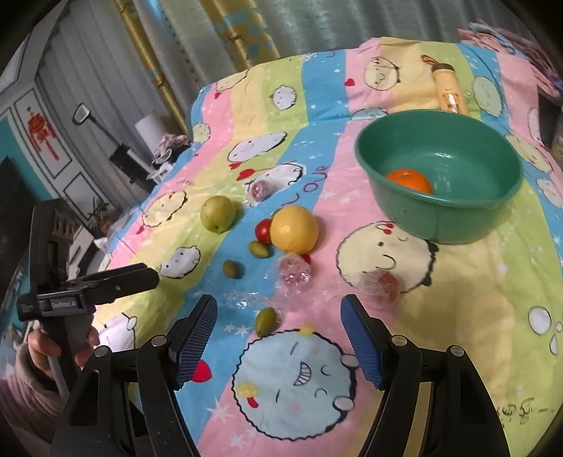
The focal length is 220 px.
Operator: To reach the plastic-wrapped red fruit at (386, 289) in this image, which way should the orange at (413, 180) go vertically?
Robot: down
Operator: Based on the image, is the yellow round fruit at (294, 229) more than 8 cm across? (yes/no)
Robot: no
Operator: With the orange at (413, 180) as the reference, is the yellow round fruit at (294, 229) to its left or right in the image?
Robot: left
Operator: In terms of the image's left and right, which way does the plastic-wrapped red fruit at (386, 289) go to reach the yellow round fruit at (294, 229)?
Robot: left
